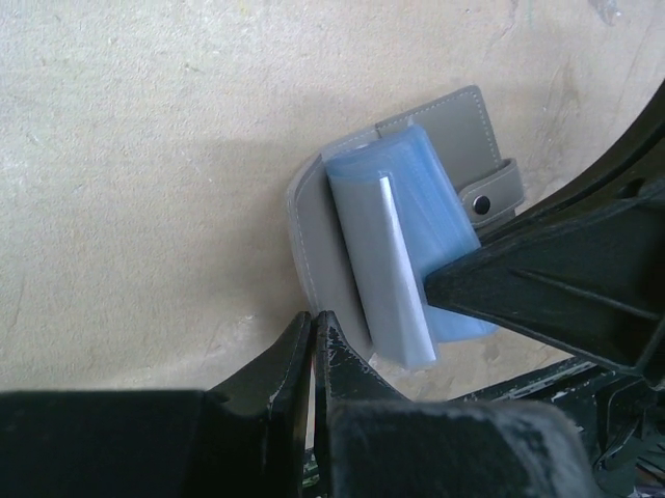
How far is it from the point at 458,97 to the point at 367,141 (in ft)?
0.187

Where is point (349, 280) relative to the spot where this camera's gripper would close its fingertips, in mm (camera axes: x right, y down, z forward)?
(14, -12, 34)

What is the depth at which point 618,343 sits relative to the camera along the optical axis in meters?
0.141

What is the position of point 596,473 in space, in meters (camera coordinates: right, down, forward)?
(0.208, 0.177, 0.320)

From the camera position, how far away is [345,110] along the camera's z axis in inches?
7.57

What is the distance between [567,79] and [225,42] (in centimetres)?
21.6

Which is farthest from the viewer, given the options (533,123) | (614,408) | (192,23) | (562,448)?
(614,408)

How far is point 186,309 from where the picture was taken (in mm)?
172

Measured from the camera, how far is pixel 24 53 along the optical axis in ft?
0.449

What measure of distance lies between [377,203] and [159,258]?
0.300 ft

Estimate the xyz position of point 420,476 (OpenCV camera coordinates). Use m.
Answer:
(0.006, 0.016, 0.029)

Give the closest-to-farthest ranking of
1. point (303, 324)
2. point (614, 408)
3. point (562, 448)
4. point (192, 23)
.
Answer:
point (562, 448) < point (303, 324) < point (192, 23) < point (614, 408)

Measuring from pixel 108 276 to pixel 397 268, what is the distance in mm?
114

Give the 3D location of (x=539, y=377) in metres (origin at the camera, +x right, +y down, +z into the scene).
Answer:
(0.145, 0.089, 0.288)

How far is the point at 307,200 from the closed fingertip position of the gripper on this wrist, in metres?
0.045

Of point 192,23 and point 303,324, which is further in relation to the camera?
point 192,23

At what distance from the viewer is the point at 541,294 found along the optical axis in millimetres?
149

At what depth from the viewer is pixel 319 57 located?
0.183 metres

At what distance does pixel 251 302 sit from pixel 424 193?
0.091 m

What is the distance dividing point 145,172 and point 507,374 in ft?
0.816

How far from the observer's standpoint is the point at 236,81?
0.169 metres

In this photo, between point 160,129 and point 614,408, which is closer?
point 160,129

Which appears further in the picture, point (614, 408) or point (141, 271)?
point (614, 408)

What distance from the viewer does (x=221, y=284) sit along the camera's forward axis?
17.8cm

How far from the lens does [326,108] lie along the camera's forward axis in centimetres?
18.8

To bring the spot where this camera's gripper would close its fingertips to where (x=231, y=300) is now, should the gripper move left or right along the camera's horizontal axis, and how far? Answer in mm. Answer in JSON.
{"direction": "left", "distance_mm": 39}

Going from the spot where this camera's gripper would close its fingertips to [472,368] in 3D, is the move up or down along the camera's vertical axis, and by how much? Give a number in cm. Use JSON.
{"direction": "down", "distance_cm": 4.9}
